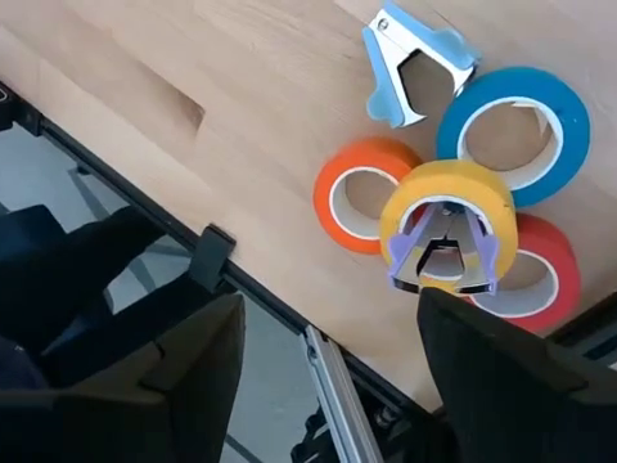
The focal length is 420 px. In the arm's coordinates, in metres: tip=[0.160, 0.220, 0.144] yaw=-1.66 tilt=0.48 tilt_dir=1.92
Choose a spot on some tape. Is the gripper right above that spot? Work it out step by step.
Tape: at (451, 205)
Going straight down, the gripper lands at: (414, 163)
Offset right in the picture ≈ 0.019 m
Offset up in the picture ≈ -0.014 m
Picture right, in the arm's axes = (cos(yaw), sin(yaw)) = (cos(-1.66), sin(-1.66)) = (-0.089, -0.996)
Picture up, in the arm's axes = (-sin(yaw), cos(yaw)) = (0.996, -0.089)
Move = offset right × picture right + offset up × picture up = 0.019 × (-0.089, -0.996) + (-0.014) × (0.996, -0.089) = (-0.016, -0.018) m
New position = tip + move = (0.160, 0.220) + (-0.016, -0.018) = (0.144, 0.202) m
Distance to move = √((-0.016)² + (-0.018)²) = 0.024 m
Lined up (within 0.02 m)? 0.024 ≥ 0.02, so no
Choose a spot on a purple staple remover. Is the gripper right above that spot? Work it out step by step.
Purple staple remover: at (441, 251)
Going straight down, the gripper lands at: (414, 163)
Offset right in the picture ≈ 0.020 m
Offset up in the picture ≈ -0.034 m
Picture right, in the arm's axes = (cos(yaw), sin(yaw)) = (cos(-1.66), sin(-1.66)) = (-0.089, -0.996)
Picture up, in the arm's axes = (-sin(yaw), cos(yaw)) = (0.996, -0.089)
Move = offset right × picture right + offset up × picture up = 0.020 × (-0.089, -0.996) + (-0.034) × (0.996, -0.089) = (-0.036, -0.017) m
New position = tip + move = (0.160, 0.220) + (-0.036, -0.017) = (0.124, 0.203) m
Distance to move = √((-0.036)² + (-0.017)²) = 0.040 m
Lined up (within 0.02 m)? 0.040 ≥ 0.02, so no
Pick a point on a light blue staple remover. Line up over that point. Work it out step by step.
Light blue staple remover: at (405, 64)
Going straight down, the gripper lands at: (414, 163)
Offset right in the picture ≈ -0.018 m
Offset up in the picture ≈ 0.036 m
Picture right, in the arm's axes = (cos(yaw), sin(yaw)) = (cos(-1.66), sin(-1.66)) = (-0.089, -0.996)
Picture up, in the arm's axes = (-sin(yaw), cos(yaw)) = (0.996, -0.089)
Move = offset right × picture right + offset up × picture up = -0.018 × (-0.089, -0.996) + 0.036 × (0.996, -0.089) = (0.037, 0.015) m
New position = tip + move = (0.160, 0.220) + (0.037, 0.015) = (0.197, 0.235) m
Distance to move = √(0.037² + 0.015²) = 0.040 m
Lined up before moving (within 0.02 m)? 0.040 ≥ 0.02, so no
